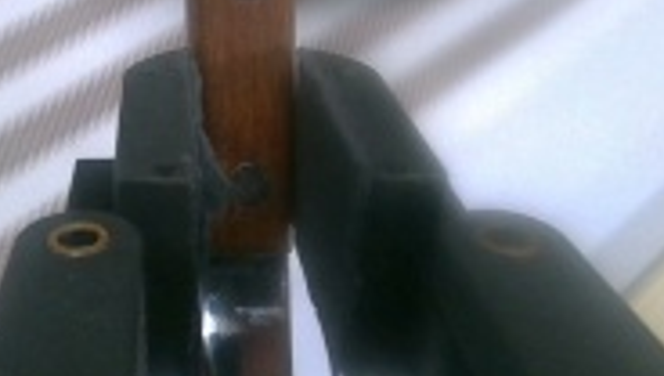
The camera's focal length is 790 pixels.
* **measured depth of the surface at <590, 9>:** 0.272 metres
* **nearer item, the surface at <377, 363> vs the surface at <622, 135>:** the surface at <377, 363>
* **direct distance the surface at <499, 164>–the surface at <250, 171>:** 0.156 metres
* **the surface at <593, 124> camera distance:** 0.260 metres
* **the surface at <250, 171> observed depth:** 0.097 metres
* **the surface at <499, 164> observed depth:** 0.242 metres
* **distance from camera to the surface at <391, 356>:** 0.083 metres
